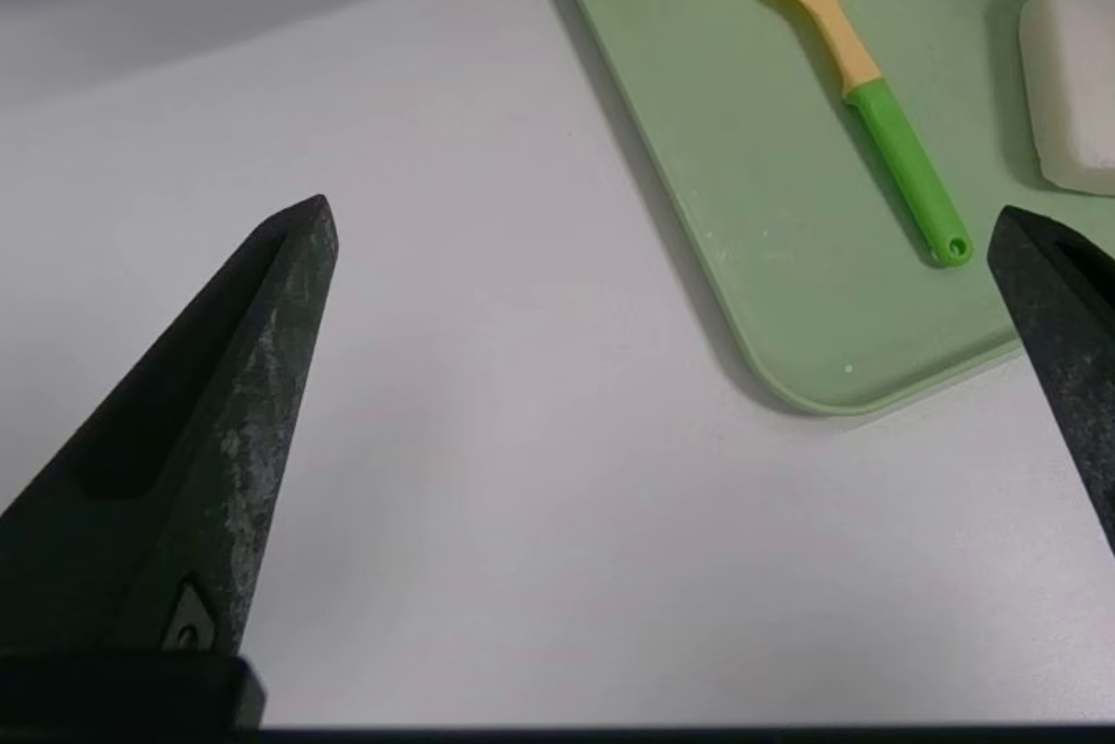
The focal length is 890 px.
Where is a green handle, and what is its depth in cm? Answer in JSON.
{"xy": [870, 97], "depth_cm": 32.9}
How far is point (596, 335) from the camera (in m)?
0.311
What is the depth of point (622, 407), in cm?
30.3
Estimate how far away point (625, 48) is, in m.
0.347
